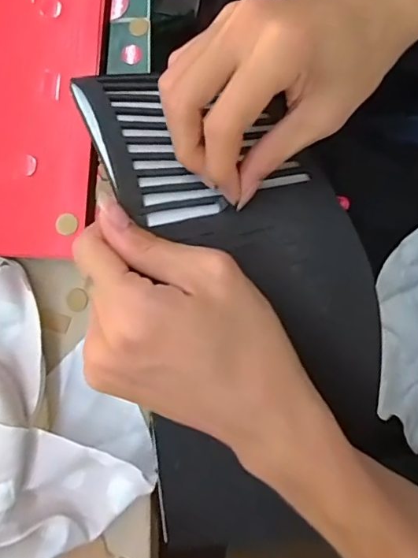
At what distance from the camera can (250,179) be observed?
23.4 centimetres

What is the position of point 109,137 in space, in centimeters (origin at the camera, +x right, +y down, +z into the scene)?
(-5.0, -7.2, 22.7)

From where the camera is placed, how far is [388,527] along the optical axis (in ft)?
0.796

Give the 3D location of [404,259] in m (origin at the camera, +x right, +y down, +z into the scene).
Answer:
(0.162, -0.025, 0.430)

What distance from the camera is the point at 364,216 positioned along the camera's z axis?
44.6 centimetres

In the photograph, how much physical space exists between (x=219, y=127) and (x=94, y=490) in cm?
21.6

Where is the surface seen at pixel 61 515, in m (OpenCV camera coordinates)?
(-0.084, 0.121, 0.301)

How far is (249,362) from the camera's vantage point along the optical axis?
0.205 meters

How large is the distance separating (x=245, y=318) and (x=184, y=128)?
0.087m

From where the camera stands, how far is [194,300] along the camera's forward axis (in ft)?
0.649

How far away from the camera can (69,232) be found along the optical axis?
29.3cm

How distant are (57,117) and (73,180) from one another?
0.044 meters

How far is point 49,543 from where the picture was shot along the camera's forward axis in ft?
0.962

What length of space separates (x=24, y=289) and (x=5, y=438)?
8.2 centimetres

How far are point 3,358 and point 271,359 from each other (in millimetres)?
157

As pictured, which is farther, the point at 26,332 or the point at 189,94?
the point at 26,332

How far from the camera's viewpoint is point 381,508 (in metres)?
0.241

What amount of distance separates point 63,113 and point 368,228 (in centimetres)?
28.4

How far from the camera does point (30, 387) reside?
0.282 meters
